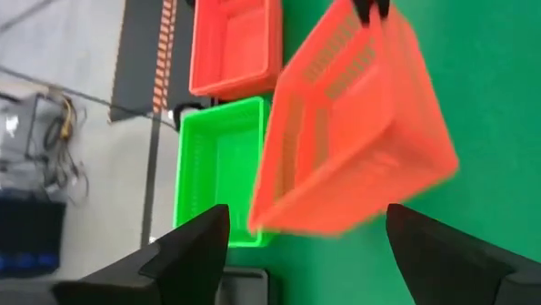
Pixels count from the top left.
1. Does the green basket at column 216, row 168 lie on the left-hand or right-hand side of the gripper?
Confirmed: left.
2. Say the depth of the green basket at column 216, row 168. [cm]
The camera is 38.2 cm from the green basket at column 216, row 168.
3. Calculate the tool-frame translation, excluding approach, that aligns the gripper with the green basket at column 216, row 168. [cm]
In the end effector's frame, pointing the fingers straight at the green basket at column 216, row 168 calls for a shift of 9.6 cm left and 7.8 cm down.
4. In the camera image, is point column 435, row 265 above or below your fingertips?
Point column 435, row 265 appears below the fingertips in the camera image.
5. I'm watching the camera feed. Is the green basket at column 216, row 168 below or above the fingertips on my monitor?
In the picture, the green basket at column 216, row 168 is above the fingertips.
